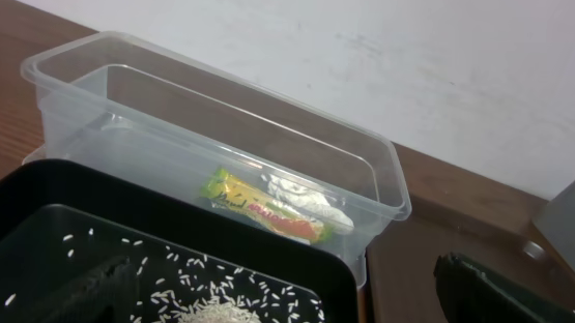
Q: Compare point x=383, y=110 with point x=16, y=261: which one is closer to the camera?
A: Point x=16, y=261
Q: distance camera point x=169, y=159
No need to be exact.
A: Roughly 26 cm
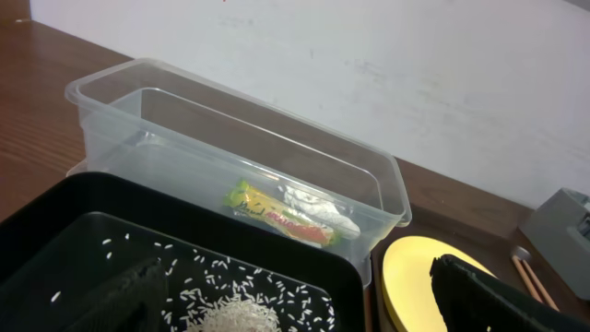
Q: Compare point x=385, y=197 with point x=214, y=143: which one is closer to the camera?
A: Point x=385, y=197
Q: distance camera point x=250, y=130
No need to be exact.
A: Roughly 37 cm
